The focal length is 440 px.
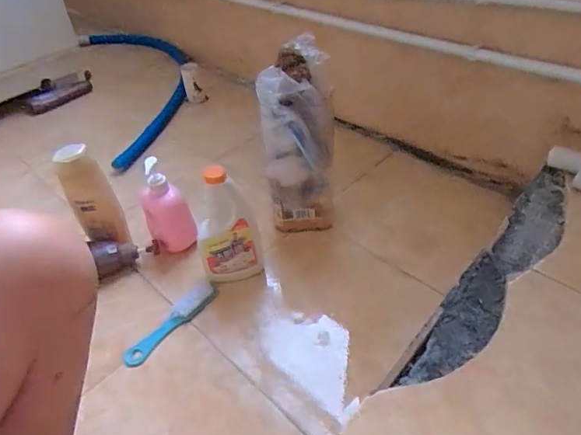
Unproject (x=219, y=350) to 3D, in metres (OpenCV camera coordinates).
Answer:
(-0.102, 0.193, 0.659)

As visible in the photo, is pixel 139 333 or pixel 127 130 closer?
pixel 139 333

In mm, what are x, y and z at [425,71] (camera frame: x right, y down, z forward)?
(284, -309, 890)

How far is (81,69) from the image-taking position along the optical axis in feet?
4.098

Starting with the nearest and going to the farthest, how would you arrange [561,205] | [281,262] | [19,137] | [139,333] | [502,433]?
[502,433] < [561,205] < [139,333] < [281,262] < [19,137]

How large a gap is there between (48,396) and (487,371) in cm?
37.2

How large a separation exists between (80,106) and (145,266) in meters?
0.722

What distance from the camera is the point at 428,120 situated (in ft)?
3.133

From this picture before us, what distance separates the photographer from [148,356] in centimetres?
66.1

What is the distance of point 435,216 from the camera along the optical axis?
83.8 cm

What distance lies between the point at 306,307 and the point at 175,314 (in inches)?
8.01

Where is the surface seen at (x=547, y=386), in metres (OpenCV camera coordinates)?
(0.240, 0.157, 0.411)

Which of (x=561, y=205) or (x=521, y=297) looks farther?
(x=561, y=205)

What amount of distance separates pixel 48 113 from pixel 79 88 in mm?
112

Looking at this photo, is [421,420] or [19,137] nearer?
[421,420]

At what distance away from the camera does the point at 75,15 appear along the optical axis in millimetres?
1920

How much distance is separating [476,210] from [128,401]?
0.670 meters

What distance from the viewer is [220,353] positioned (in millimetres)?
656

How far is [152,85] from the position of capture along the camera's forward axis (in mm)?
1262

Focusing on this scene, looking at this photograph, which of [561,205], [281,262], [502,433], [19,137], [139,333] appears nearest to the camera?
[502,433]

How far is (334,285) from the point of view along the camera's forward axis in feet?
2.411

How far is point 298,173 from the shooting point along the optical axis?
73.8 centimetres

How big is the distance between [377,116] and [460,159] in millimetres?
221
